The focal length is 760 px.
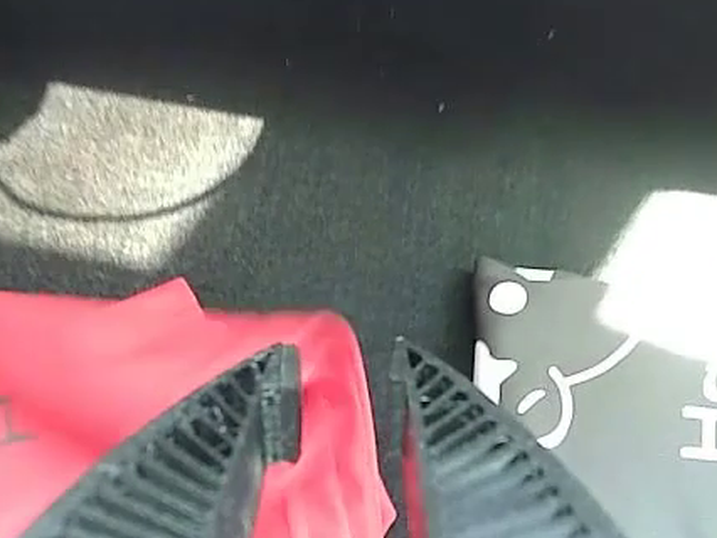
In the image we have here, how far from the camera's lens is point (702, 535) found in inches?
9.67

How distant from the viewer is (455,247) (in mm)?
269

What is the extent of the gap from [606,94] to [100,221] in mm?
189

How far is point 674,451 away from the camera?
24.9 centimetres

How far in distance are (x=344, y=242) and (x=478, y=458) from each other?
16.6 centimetres

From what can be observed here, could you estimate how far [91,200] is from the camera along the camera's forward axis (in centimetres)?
25.7

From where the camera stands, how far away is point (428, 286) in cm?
26.6

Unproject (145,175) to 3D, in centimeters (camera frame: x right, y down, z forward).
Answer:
(-7.3, -3.2, 26.0)

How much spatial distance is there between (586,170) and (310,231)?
0.104 meters

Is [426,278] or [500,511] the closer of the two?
[500,511]

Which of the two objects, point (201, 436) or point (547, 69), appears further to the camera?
point (547, 69)

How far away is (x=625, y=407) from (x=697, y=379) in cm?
3.1

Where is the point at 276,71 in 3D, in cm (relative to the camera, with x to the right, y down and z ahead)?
(-2.9, -7.1, 27.2)

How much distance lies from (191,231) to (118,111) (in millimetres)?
49

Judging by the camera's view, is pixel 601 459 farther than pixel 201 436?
Yes

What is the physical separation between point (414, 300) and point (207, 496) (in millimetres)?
174

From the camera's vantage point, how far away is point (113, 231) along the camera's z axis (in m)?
0.256

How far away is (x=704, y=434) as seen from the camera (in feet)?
0.834

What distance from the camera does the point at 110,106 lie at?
0.263m

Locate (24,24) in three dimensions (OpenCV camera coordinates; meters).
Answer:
(-0.117, -0.086, 0.264)

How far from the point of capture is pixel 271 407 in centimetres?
12.4
